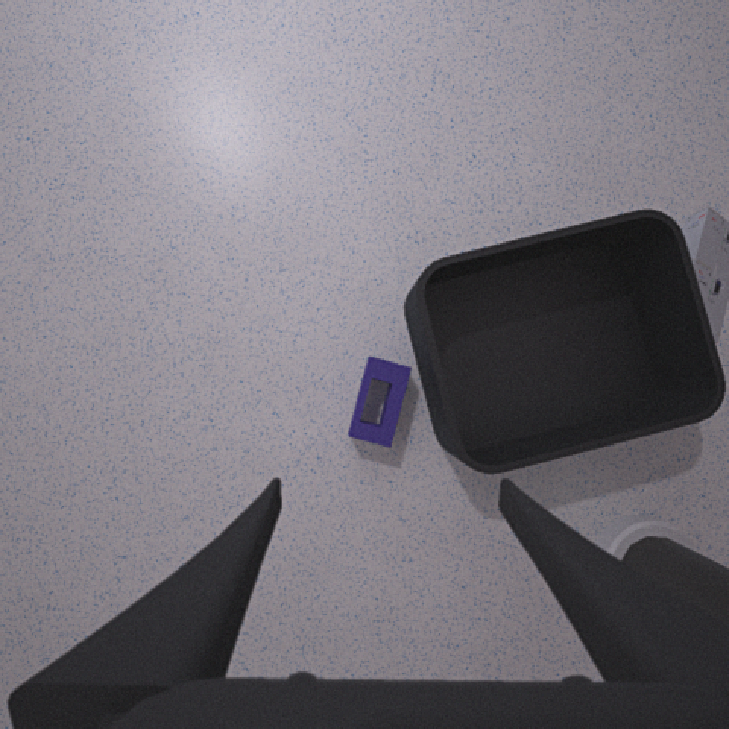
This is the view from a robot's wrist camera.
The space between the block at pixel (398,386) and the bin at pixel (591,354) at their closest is 1.0 cm.
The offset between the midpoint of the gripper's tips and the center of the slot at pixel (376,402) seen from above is 2.1 cm.
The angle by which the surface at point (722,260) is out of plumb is 69°.
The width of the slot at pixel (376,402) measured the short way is 2.0 cm.
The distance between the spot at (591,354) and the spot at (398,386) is 19.4 cm.
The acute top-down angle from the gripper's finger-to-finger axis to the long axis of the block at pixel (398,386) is 75°.
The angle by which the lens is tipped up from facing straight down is 4°.
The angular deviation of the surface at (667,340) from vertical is 0°.
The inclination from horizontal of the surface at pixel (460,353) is 0°.
